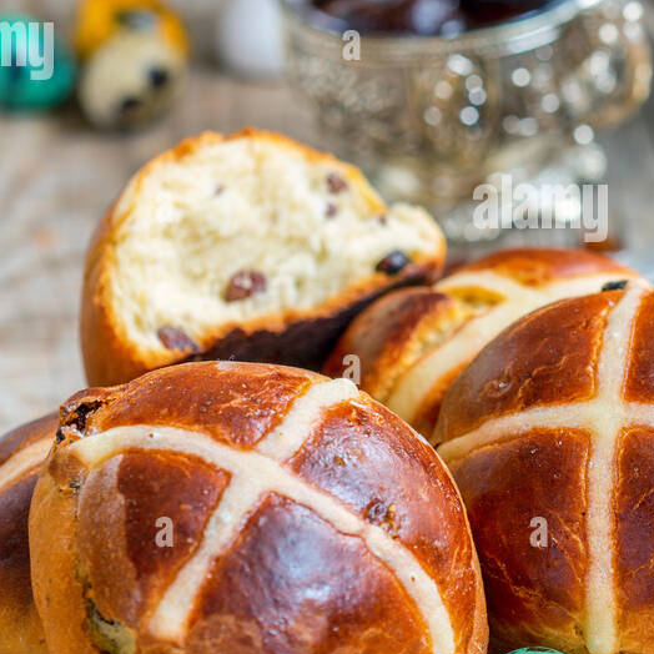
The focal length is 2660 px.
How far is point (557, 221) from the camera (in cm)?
66.4
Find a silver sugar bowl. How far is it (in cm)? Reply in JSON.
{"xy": [461, 84], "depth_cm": 63.8}
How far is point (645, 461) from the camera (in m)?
0.482
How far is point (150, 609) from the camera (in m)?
0.457
